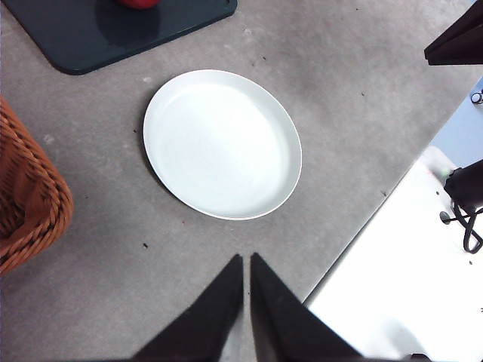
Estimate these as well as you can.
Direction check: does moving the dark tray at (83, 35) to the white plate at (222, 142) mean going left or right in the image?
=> right
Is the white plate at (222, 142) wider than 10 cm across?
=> yep
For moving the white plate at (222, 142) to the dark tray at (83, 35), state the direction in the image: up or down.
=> up
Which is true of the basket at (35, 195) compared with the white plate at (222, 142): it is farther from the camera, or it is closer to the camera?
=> closer
